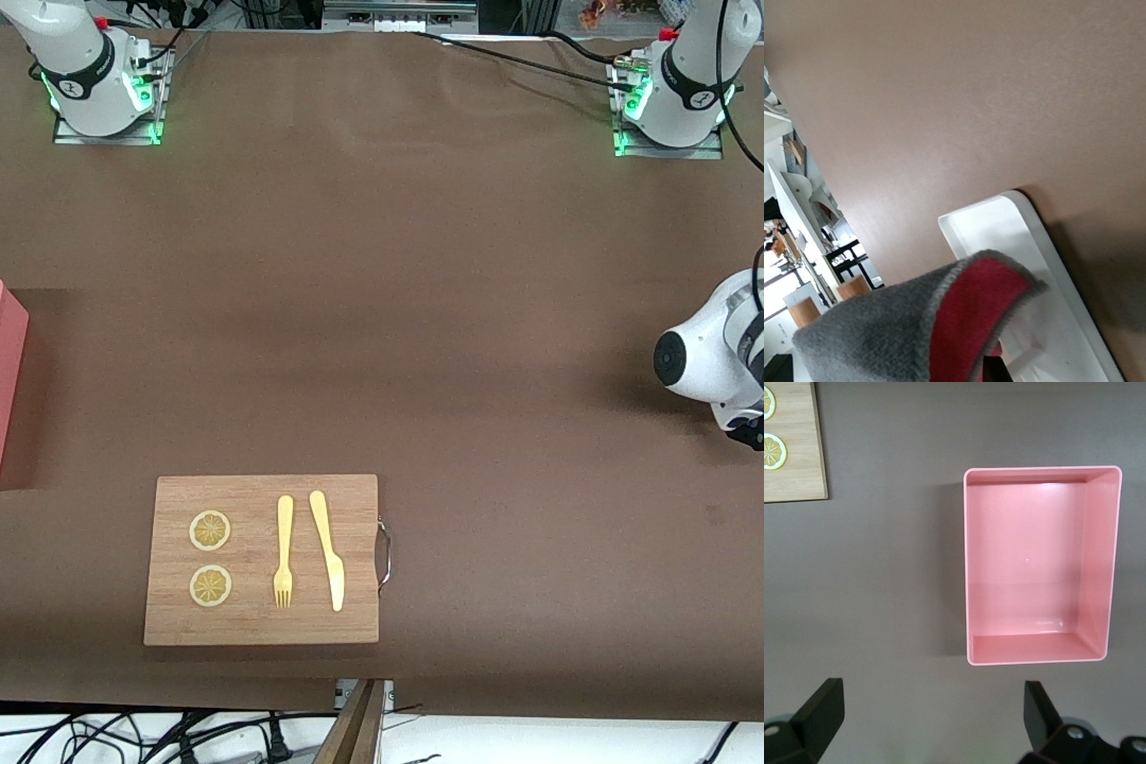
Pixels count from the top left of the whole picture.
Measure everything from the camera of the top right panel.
fingertips to the cloth at <880, 356>:
2.5 centimetres
